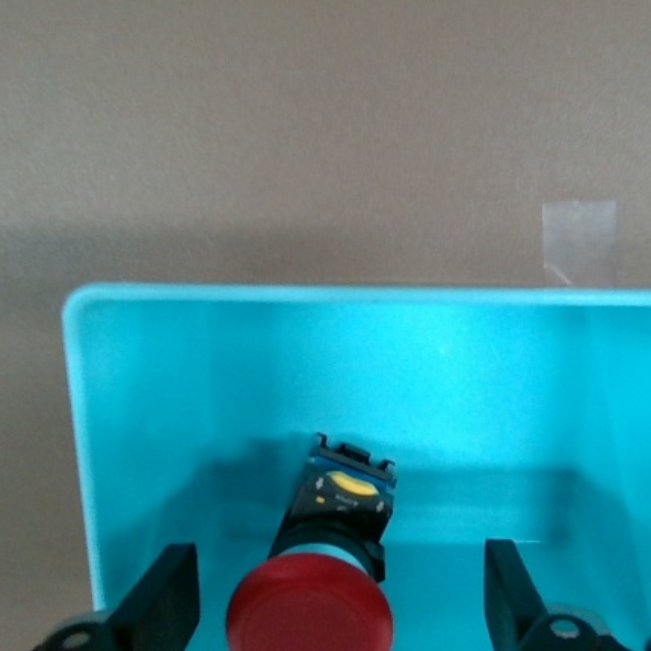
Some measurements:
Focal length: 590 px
What's the planar correction from the current tool axis to the yellow button at (352, 485)?
(a) 3 mm right, then 22 mm down
(b) 3 mm right, then 22 mm up
b
Range to the yellow button at (352, 485)?
(a) 93 mm
(b) 164 mm
b
Distance between end-effector fingertips and the red button at (308, 618)?
(a) 80 mm
(b) 165 mm
(c) 39 mm
c
